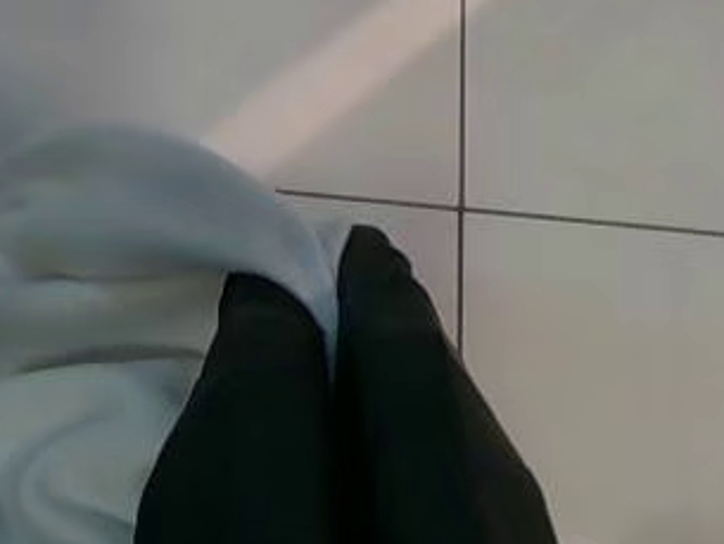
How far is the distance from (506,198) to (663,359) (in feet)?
0.546

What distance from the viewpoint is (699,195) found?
801mm

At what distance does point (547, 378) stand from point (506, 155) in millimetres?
169

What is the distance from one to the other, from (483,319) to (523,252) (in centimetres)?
6.2

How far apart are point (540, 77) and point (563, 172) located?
7.9cm

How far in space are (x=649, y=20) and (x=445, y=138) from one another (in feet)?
0.708

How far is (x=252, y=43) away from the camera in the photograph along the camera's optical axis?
0.716 m

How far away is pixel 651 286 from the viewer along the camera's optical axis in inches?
30.42

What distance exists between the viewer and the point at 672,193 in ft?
2.604

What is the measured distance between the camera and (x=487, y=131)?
2.477ft

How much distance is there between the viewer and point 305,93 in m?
0.721

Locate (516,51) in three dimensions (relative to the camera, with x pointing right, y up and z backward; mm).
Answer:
(122, 177, -774)

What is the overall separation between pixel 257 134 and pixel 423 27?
163 mm

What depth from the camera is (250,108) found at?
0.709 m

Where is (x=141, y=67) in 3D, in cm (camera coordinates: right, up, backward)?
(-16.4, 15.1, -69.2)

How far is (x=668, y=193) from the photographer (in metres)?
0.792

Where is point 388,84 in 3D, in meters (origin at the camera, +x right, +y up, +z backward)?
(0.019, 0.145, -0.739)

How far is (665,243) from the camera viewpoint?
30.85 inches
